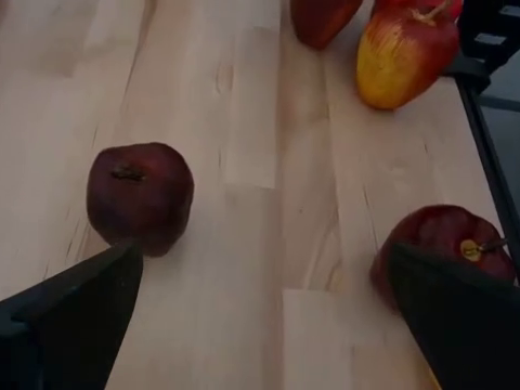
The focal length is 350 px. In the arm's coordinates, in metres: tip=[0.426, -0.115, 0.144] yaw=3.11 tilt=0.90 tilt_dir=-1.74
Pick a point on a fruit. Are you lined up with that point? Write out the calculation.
Fruit: at (141, 178)
Where the gripper would land if lowered vertically: (219, 336)
Gap right in the image ~ -0.053 m
Gap up in the image ~ 0.067 m
Image right, in the arm's axes = (cos(yaw), sin(yaw)) = (cos(3.11), sin(3.11)) = (-1.000, 0.032)
Image up, in the arm's axes = (-sin(yaw), cos(yaw)) = (-0.032, -1.000)
Move = gap right * image right + gap up * image up = -0.053 * (-1.000, 0.032) + 0.067 * (-0.032, -1.000) = (0.051, -0.069) m
New position = tip + move = (0.426, -0.115) + (0.051, -0.069) = (0.477, -0.184) m
Length of the move = sqrt(0.051**2 + (-0.069)**2) = 0.086 m
Lined up (within 0.02 m)? 0.086 >= 0.02, so no
